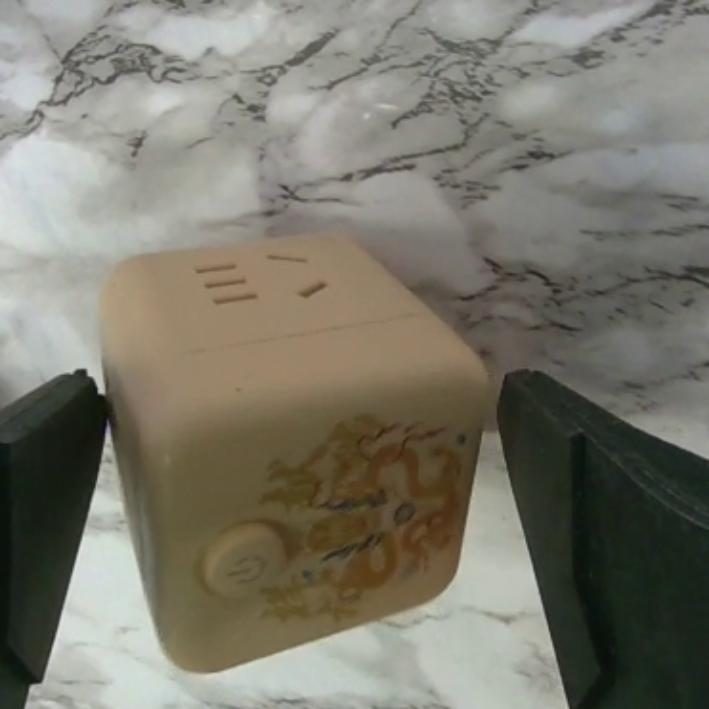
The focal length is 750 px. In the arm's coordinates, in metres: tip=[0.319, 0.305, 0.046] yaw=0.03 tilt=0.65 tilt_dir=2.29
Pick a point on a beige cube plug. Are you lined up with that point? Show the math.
Beige cube plug: at (299, 409)
Going straight down, the gripper lands at: (301, 393)
Offset right in the image ~ 0.018 m
Offset up in the image ~ 0.018 m (measured parallel to the ground, though from here the point appears below the landing spot)
Image right, in the arm's axes = (cos(yaw), sin(yaw)) = (cos(0.03), sin(0.03)) = (1.000, 0.030)
Image up, in the arm's axes = (-sin(yaw), cos(yaw)) = (-0.030, 1.000)
Move = offset right * image right + offset up * image up = 0.018 * (1.000, 0.030) + 0.018 * (-0.030, 1.000) = (0.017, 0.019) m
New position = tip + move = (0.319, 0.305) + (0.017, 0.019) = (0.336, 0.324) m
Distance to move = sqrt(0.017**2 + 0.019**2) = 0.025 m
Lined up (within 0.02 m)? 0.025 >= 0.02, so no
